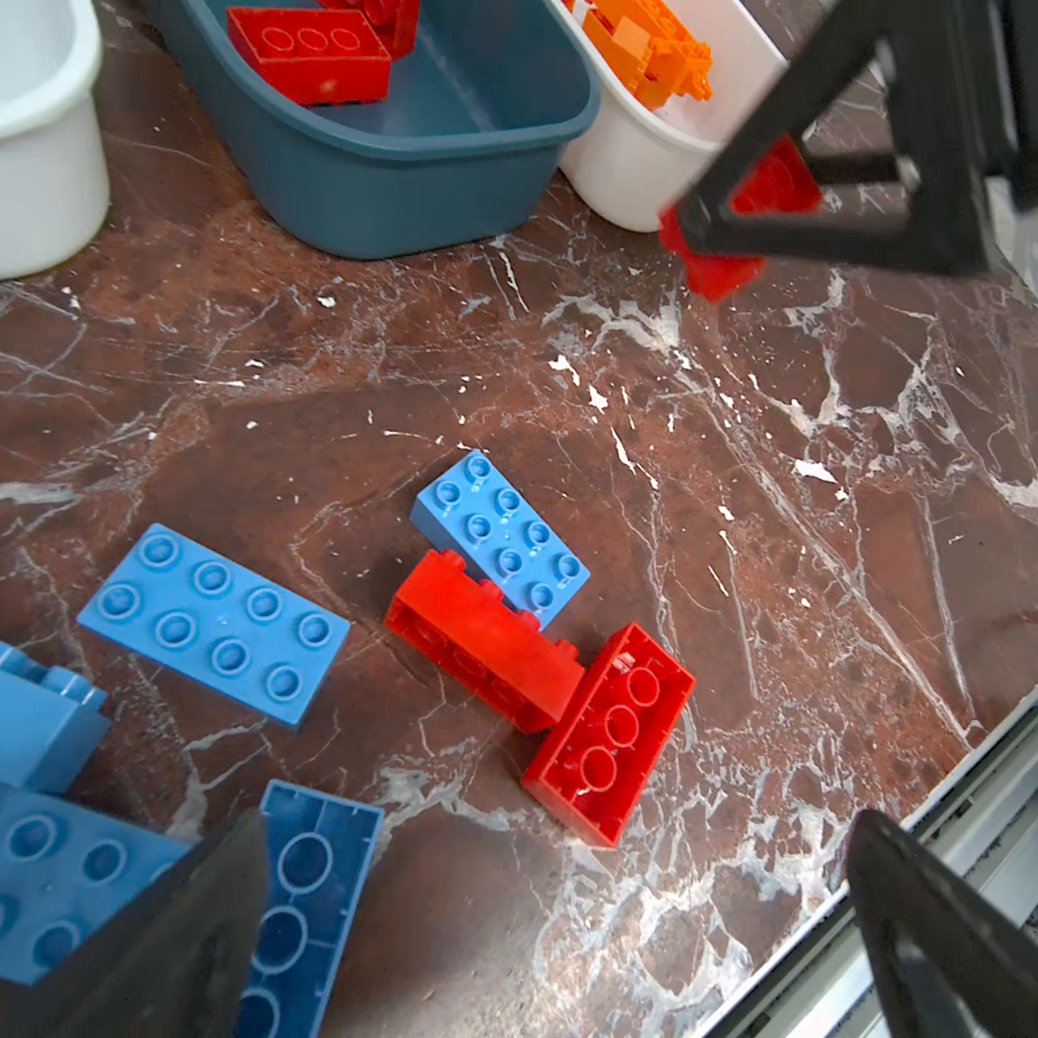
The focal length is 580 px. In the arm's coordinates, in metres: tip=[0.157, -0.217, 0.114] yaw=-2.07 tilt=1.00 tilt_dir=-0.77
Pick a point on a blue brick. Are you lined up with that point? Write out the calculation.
Blue brick: pixel (186, 607)
Going straight down, the gripper lands at: (416, 848)
Error right in the picture ≈ -0.076 m
Error up in the picture ≈ 0.058 m
Picture right, in the arm's axes = (cos(yaw), sin(yaw)) = (cos(-2.07), sin(-2.07)) = (-0.479, -0.878)
Picture up, in the arm's axes = (-sin(yaw), cos(yaw)) = (0.878, -0.479)
Move = error right × picture right + error up × picture up = -0.076 × (-0.479, -0.878) + 0.058 × (0.878, -0.479) = (0.087, 0.039) m
New position = tip + move = (0.157, -0.217) + (0.087, 0.039) = (0.244, -0.178) m
Length of the move = √(0.087² + 0.039²) = 0.095 m
Lined up (within 0.02 m)? 0.095 ≥ 0.02, so no
